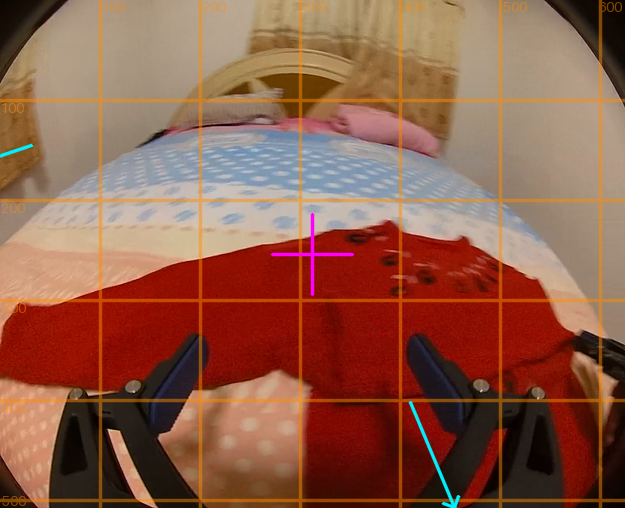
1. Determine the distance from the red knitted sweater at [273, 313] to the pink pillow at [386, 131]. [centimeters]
117.8
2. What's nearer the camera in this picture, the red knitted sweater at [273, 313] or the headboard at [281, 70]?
red knitted sweater
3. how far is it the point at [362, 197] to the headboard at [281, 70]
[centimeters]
142.0
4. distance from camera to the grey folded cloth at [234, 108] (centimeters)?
114.0
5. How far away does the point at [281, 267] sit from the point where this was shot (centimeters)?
24.7
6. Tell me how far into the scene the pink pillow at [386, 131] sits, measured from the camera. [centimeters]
102.1
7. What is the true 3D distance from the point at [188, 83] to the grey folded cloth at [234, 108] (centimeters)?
60.7
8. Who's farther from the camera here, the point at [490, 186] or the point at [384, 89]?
point at [490, 186]
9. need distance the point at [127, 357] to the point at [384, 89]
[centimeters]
179.2
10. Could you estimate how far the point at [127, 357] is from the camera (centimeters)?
14.5
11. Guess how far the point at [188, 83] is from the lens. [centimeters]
121.6
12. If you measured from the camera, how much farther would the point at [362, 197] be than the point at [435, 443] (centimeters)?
31.8
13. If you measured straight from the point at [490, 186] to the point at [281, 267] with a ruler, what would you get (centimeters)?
218.3
